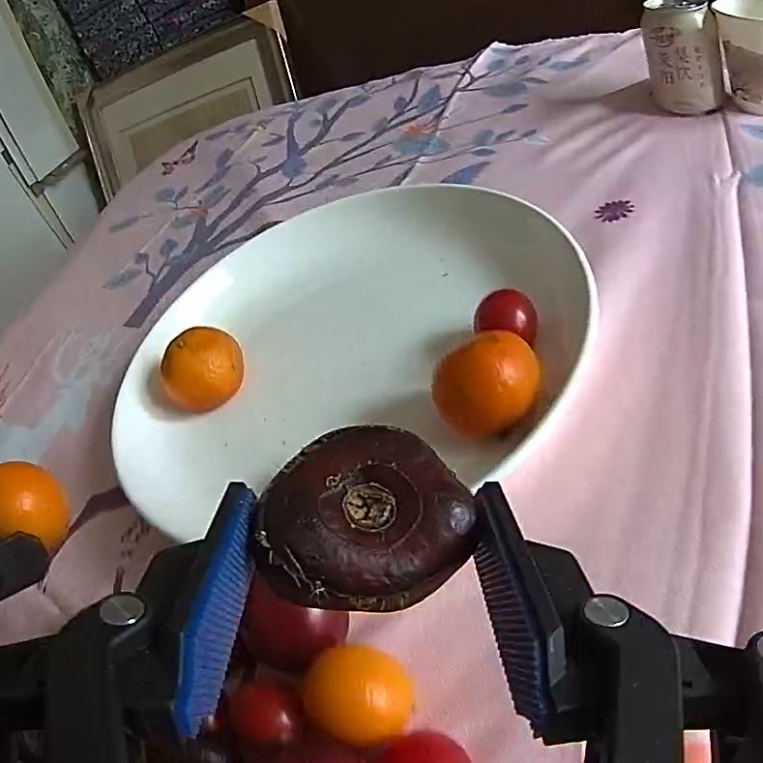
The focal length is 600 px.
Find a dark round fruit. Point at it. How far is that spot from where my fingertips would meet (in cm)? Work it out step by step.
Where the fingertips would meet: pixel (372, 513), depth ~ 12.9 cm
Dark round fruit: pixel (365, 519), depth ~ 11.0 cm
Ahead = object depth - fingertip depth = 11.0 - 12.9 = -1.9 cm
Right of the fingertips ~ -0.2 cm
Down from the fingertips ~ -0.4 cm
Straight-line distance = sqrt(ahead**2 + right**2 + down**2) = sqrt((-1.9)**2 + (-0.2)**2 + (-0.4)**2) = 2.0 cm
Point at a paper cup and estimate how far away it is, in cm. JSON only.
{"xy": [757, 26], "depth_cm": 31.6}
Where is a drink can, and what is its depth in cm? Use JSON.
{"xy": [682, 48], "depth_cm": 36.6}
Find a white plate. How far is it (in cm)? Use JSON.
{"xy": [343, 306], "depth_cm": 35.5}
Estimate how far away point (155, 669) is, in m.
0.07
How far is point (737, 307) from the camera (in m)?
0.25
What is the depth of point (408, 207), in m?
0.37
